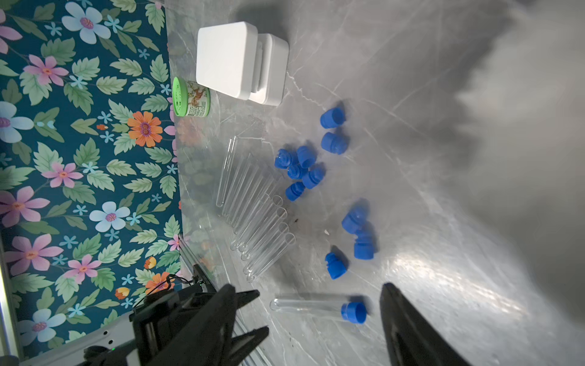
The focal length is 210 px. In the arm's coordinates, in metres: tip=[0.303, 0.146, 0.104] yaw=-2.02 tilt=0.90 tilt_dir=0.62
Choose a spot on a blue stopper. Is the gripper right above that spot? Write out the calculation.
Blue stopper: pixel (354, 313)
Spot straight below the gripper: (393, 243)
Gap right in the image ≈ -0.027 m
Gap up in the image ≈ -0.064 m
Image right, in the arm's axes = (cos(yaw), sin(yaw)) = (cos(-2.02), sin(-2.02)) = (-0.434, -0.901)
Image up, in the arm's axes = (-sin(yaw), cos(yaw)) = (0.901, -0.434)
Move = gap right × image right + gap up × image up = -0.027 × (-0.434, -0.901) + (-0.064) × (0.901, -0.434) = (-0.046, 0.052) m
Goal = tip + move = (0.303, 0.146) + (-0.046, 0.052) = (0.257, 0.198) m
Distance to move = √((-0.046)² + 0.052²) = 0.069 m
Lined up (within 0.02 m)? 0.069 ≥ 0.02, so no
